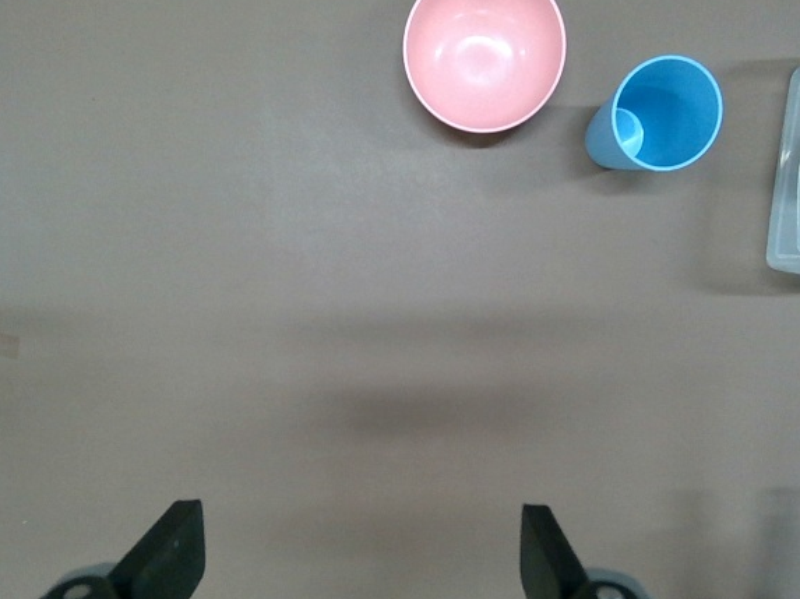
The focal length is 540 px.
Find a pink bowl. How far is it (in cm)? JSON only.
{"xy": [485, 43], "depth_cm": 47.6}
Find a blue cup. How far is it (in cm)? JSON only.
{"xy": [661, 120], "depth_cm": 46.4}
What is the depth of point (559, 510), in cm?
55.9
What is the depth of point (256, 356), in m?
0.538
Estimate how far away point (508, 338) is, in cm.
53.2
